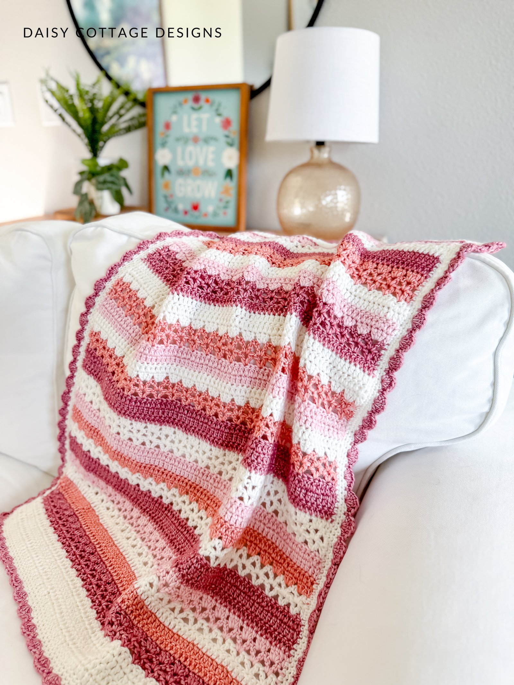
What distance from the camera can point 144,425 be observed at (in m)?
0.77

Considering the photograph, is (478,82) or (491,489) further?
(478,82)

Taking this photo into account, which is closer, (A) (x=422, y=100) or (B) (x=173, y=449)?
(B) (x=173, y=449)

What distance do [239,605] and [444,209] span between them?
1163mm

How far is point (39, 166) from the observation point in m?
1.82

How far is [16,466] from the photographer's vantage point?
3.17ft

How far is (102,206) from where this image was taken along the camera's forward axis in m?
1.59

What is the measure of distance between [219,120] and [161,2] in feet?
1.41

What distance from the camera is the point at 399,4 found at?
4.24 ft

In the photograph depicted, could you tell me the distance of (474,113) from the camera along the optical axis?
1.28 m

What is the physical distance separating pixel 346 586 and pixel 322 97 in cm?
104

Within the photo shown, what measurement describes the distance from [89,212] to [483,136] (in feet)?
3.81

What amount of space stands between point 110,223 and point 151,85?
1.00 metres

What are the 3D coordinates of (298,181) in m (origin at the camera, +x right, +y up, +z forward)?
(0.11, 0.42, 1.31)

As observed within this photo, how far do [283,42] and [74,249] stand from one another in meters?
0.74

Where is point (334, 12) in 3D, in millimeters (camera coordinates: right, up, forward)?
(210, 897, 1359)

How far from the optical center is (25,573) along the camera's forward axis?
721 mm

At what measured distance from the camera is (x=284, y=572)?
63cm

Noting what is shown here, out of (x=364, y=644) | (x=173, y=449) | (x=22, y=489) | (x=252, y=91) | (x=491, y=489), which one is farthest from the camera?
(x=252, y=91)

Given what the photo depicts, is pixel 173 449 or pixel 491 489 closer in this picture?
pixel 491 489

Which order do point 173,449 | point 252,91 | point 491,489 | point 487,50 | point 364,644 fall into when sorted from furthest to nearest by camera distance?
point 252,91 → point 487,50 → point 173,449 → point 491,489 → point 364,644

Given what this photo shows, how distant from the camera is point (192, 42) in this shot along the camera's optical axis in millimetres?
1575

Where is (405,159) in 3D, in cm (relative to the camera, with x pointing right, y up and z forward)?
(42, 51, 140)
